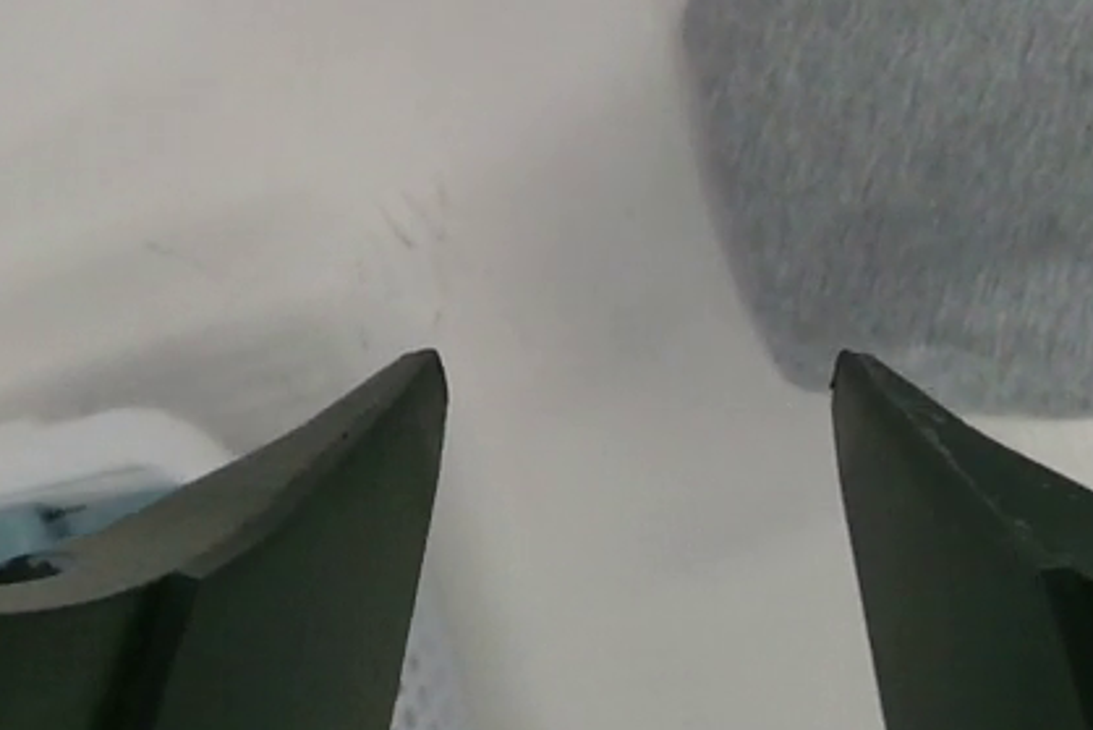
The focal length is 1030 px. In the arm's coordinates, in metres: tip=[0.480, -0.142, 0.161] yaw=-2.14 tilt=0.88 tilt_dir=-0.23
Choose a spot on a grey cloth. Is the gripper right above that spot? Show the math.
Grey cloth: at (1086, 3)
Going straight down, the gripper lands at: (834, 285)
Offset right in the image ≈ 0.061 m
Offset up in the image ≈ 0.071 m
Image right, in the arm's axes = (cos(yaw), sin(yaw)) = (cos(-2.14), sin(-2.14)) = (-0.539, -0.842)
Image up, in the arm's axes = (-sin(yaw), cos(yaw)) = (0.842, -0.539)
Move = offset right * image right + offset up * image up = 0.061 * (-0.539, -0.842) + 0.071 * (0.842, -0.539) = (0.027, -0.090) m
New position = tip + move = (0.480, -0.142) + (0.027, -0.090) = (0.507, -0.232) m
Length of the move = sqrt(0.027^2 + (-0.090)^2) = 0.094 m
Lined up (within 0.02 m)? 0.094 >= 0.02, so no
